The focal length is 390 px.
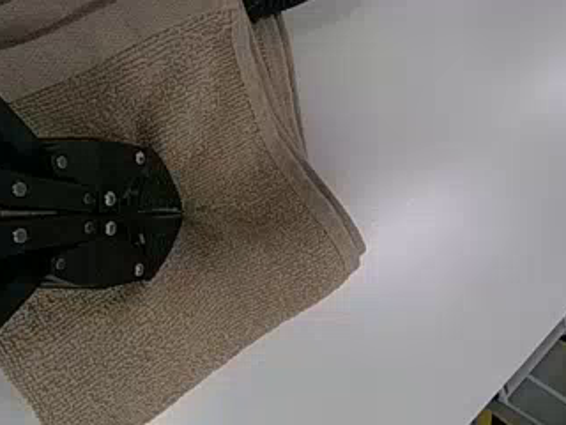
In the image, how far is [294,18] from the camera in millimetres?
222

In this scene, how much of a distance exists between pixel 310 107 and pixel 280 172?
52 mm

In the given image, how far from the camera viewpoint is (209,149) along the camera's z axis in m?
0.205

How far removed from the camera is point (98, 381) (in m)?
0.186

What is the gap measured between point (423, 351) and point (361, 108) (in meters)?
0.219

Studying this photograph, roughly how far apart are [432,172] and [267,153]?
0.488ft

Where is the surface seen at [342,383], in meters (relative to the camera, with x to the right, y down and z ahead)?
(0.046, 0.133, 0.296)

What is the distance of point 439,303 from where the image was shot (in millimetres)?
328

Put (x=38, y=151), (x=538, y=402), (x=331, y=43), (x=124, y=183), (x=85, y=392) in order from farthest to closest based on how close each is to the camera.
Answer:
(x=538, y=402) > (x=331, y=43) > (x=85, y=392) > (x=124, y=183) > (x=38, y=151)

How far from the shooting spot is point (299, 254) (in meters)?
0.211

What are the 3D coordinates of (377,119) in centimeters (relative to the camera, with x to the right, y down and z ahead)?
(6.6, -6.4, 26.1)

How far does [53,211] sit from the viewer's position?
0.129 m

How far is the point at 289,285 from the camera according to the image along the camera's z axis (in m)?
0.206

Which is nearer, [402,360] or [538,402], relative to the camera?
[402,360]

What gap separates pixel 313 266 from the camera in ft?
0.693

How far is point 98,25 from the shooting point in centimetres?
16.8

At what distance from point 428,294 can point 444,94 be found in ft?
0.536

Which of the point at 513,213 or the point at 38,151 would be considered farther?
the point at 513,213

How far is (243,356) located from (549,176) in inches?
13.21

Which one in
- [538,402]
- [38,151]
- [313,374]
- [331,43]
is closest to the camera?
[38,151]

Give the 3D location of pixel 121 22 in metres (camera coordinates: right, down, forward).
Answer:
(-0.070, -0.082, 0.169)

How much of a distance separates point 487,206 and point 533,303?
0.495 ft

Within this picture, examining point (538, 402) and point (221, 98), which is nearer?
point (221, 98)
